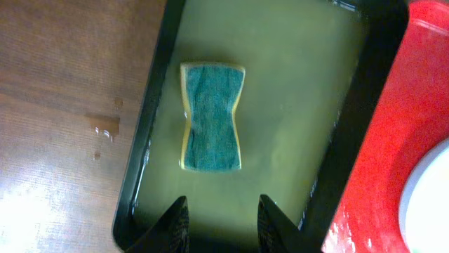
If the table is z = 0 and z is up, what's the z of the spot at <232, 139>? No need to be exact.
The spot at <232, 139> is 26 millimetres above the table.
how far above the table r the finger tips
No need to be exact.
The fingertips are 129 millimetres off the table.
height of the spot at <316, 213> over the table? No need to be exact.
The spot at <316, 213> is 15 millimetres above the table.
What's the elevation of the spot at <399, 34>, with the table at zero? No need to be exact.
Measured up from the table, the spot at <399, 34> is at 34 millimetres.
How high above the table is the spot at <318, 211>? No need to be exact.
Measured up from the table, the spot at <318, 211> is at 16 millimetres.
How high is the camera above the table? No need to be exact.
The camera is 217 millimetres above the table.
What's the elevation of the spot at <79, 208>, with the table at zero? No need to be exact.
The spot at <79, 208> is 0 millimetres above the table.
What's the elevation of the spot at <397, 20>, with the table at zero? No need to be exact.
The spot at <397, 20> is 31 millimetres above the table.
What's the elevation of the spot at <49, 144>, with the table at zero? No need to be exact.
The spot at <49, 144> is 0 millimetres above the table.
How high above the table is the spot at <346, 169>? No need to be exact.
Relative to the table, the height of the spot at <346, 169> is 29 millimetres.
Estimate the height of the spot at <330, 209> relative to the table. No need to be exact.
Relative to the table, the height of the spot at <330, 209> is 28 millimetres.
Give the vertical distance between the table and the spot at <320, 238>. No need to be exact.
Relative to the table, the height of the spot at <320, 238> is 28 millimetres.
